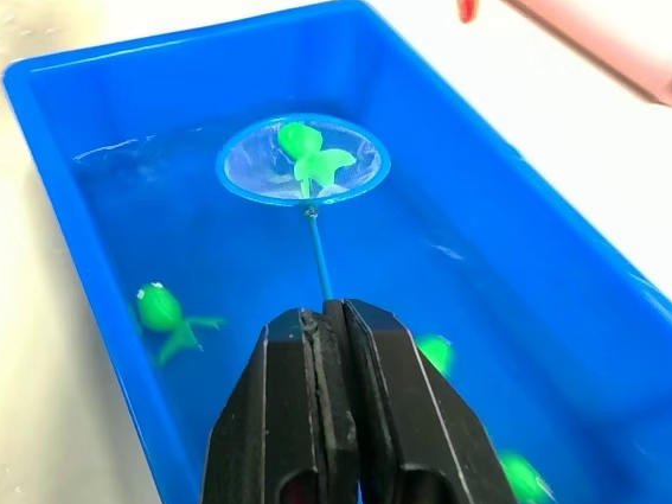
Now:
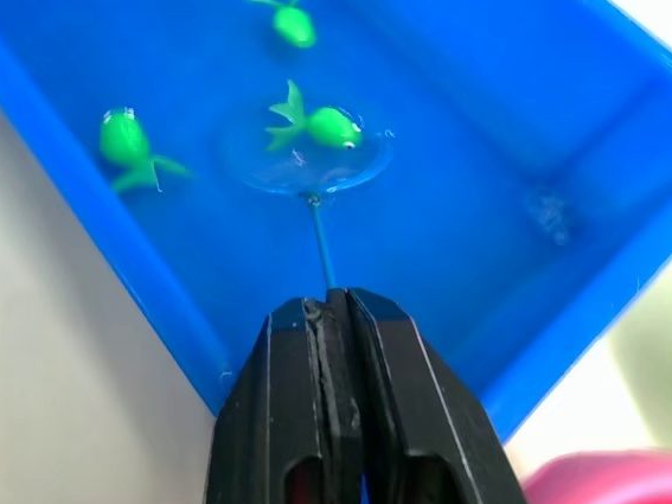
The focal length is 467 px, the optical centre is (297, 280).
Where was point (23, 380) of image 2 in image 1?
[24, 469]
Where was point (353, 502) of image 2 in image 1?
on the gripper
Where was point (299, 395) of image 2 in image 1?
on the gripper
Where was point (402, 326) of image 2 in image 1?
on the gripper
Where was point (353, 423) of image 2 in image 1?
on the gripper
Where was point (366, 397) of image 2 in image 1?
on the gripper
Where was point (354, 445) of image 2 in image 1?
on the gripper
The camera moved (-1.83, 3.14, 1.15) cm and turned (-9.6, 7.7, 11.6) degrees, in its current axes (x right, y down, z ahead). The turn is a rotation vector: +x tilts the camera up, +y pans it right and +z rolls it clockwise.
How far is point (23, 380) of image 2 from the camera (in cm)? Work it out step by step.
In image 1: (24, 469)
Lens distortion: small
With the camera's turn undone = (24, 469) rotated by (9.6, -7.7, -11.6) degrees = (-8, 452)
Disparity in y = 452 - 380 = 72 px
Pixels from centre = 452 - 280 = 172 px
Depth = (focal length * move down - pixels from centre * move ahead) / disparity = (467 * 3.14 - 172 * 1.15) / 72 = (1466.38 - 197.8) / 72 = 1268.58 / 72 = 17.6 cm
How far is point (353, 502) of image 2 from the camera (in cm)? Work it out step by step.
In image 1: it moves with the camera, so can't triangulate
Depth by eye ≈ 6.2 cm
